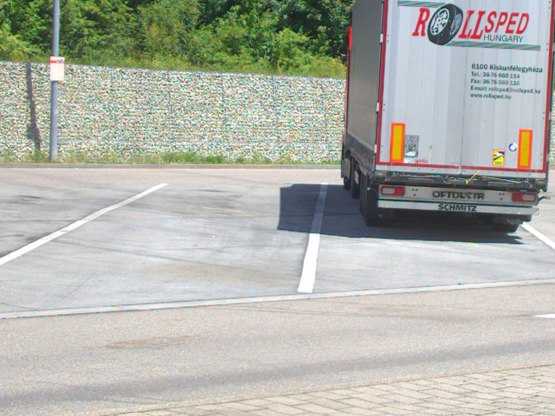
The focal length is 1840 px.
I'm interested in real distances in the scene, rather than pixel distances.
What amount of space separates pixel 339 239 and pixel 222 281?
672 cm

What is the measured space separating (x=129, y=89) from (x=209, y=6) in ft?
20.3

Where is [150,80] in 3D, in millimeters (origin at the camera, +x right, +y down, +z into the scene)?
(-3527, -3503, 51081)

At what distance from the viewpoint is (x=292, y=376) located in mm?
11812

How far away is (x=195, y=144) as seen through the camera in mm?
51828

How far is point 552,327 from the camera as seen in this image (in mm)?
15411

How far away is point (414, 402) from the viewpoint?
32.5 ft

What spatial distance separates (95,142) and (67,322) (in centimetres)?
3413

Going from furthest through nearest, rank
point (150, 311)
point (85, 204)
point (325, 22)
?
1. point (325, 22)
2. point (85, 204)
3. point (150, 311)

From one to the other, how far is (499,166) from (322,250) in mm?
3717

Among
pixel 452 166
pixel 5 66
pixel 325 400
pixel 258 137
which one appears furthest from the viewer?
pixel 258 137

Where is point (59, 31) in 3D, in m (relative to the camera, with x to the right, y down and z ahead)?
(-6.15, -4.93, 52.10)

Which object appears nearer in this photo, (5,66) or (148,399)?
(148,399)

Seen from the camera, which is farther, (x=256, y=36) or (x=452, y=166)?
(x=256, y=36)

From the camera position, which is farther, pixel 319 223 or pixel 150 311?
pixel 319 223

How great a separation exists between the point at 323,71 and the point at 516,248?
31231mm

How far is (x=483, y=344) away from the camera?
13878 mm

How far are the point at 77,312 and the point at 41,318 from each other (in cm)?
70

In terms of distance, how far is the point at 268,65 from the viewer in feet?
186

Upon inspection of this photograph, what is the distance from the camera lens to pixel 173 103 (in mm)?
51525

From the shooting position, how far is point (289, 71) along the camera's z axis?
2243 inches

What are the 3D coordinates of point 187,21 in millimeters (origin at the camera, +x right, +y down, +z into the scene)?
(-2693, -5544, 55092)

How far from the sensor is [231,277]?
20.3 metres
